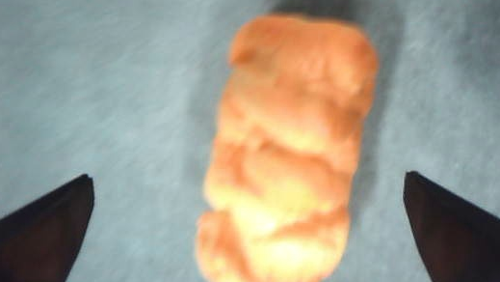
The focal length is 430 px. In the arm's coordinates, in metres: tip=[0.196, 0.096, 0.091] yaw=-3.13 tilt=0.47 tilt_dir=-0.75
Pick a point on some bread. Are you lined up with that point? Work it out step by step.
Bread: pixel (284, 161)
Where the gripper would land: (284, 160)
Offset right in the picture: about 0.000 m
Offset up in the picture: about -0.001 m
Picture right, in the arm's axes = (cos(yaw), sin(yaw)) = (cos(-3.13), sin(-3.13)) = (-1.000, -0.012)
Picture up, in the arm's axes = (-sin(yaw), cos(yaw)) = (0.012, -1.000)
Move = offset right * picture right + offset up * picture up = 0.000 * (-1.000, -0.012) + (-0.001) * (0.012, -1.000) = (0.000, 0.001) m
Target = tip + move = (0.196, 0.096) + (0.000, 0.001) = (0.196, 0.097) m
Distance to move = sqrt(0.000^2 + 0.001^2) = 0.001 m
Lined up (within 0.02 m)? 0.001 < 0.02, so yes
